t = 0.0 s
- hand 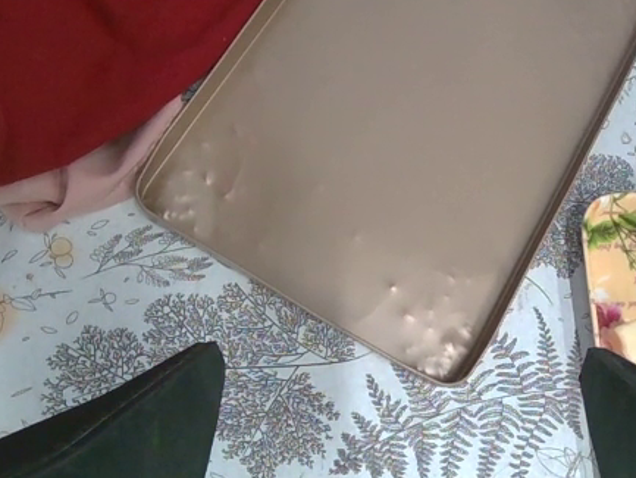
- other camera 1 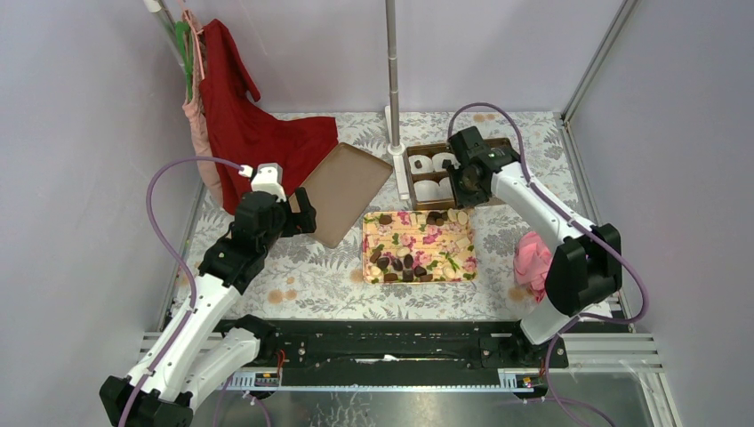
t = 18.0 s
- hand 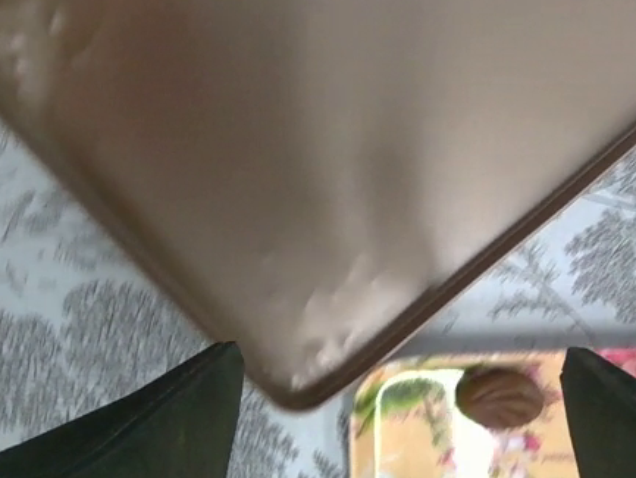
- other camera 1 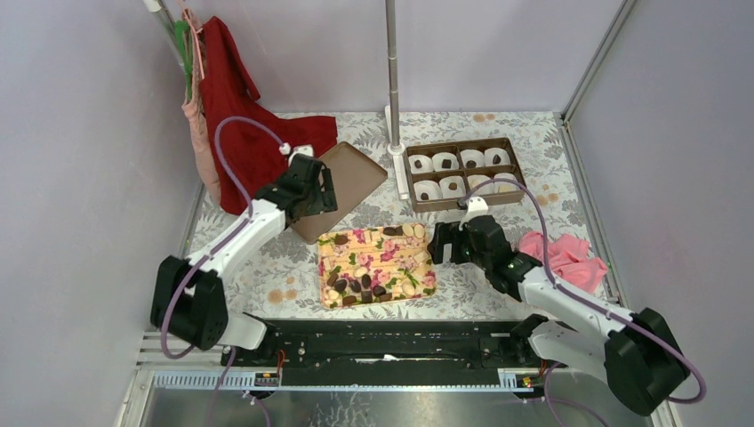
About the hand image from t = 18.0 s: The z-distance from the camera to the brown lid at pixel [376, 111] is 0.251 meters.
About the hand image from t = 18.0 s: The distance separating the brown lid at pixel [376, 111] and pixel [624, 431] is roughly 0.176 meters.
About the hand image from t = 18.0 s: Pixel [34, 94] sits 0.257 meters from the camera.
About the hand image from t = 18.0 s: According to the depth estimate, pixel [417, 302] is 0.257 meters from the camera.
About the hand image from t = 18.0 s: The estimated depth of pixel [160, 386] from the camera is 0.117 meters.
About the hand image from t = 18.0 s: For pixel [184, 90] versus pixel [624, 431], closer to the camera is pixel [624, 431].
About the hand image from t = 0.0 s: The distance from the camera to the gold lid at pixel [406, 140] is 0.368 meters.
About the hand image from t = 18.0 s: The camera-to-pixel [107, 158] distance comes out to 0.259 meters.
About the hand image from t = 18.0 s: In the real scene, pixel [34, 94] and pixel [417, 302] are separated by 0.166 meters, point to point.
